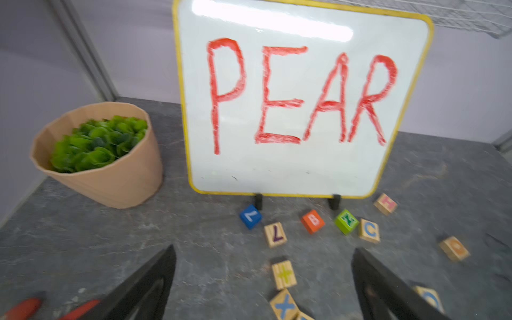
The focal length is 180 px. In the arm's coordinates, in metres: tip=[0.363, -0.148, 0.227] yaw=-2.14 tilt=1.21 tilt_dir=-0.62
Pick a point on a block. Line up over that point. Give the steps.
Block: pixel (312, 220)
Going straight down, the gripper lands at: (238, 304)
Error right in the image ≈ 0.124 m
Error up in the image ≈ 0.113 m
Image right, in the arm's axes = (cos(yaw), sin(yaw)) = (cos(-2.14), sin(-2.14)) = (-0.539, -0.842)
Image up, in the arm's axes = (-sin(yaw), cos(yaw)) = (0.842, -0.539)
Move = error right × image right + error up × image up = 0.124 × (-0.539, -0.842) + 0.113 × (0.842, -0.539) = (0.028, -0.165) m
Goal = tip + move = (0.363, -0.148) + (0.028, -0.165) = (0.391, -0.313) m
Distance to move = √(0.028² + (-0.165)²) = 0.167 m
Lined up before the move (within 0.02 m)? 0.167 ≥ 0.02, so no
